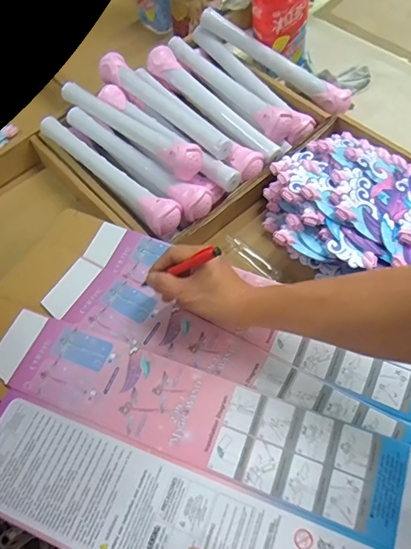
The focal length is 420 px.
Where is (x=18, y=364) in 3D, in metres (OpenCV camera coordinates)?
(-0.217, 0.104, 0.485)

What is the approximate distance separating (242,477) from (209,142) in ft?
1.553

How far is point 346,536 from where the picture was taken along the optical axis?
370mm

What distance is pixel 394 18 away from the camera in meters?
0.865

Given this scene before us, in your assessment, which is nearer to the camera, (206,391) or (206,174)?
(206,391)

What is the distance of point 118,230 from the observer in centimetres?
57.8

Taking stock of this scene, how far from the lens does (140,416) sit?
1.452ft

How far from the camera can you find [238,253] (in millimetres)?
646

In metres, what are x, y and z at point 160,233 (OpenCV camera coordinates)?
(-0.066, -0.060, 0.616)

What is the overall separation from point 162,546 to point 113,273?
12.31 inches

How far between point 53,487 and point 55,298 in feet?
0.726

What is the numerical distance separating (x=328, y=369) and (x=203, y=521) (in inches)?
7.77

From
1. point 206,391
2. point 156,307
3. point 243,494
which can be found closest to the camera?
point 243,494

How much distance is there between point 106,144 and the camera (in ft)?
2.300

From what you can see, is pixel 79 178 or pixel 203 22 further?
pixel 203 22

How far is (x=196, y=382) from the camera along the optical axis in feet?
1.500

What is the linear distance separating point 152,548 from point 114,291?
0.283 meters

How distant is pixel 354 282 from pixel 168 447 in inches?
9.66

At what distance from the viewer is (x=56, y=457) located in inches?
16.88

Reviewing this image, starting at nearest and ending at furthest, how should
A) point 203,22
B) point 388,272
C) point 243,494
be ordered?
point 388,272 < point 243,494 < point 203,22

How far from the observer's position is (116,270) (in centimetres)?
55.1

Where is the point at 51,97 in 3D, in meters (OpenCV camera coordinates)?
(-0.311, -0.355, 0.853)

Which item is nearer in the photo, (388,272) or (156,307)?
(388,272)
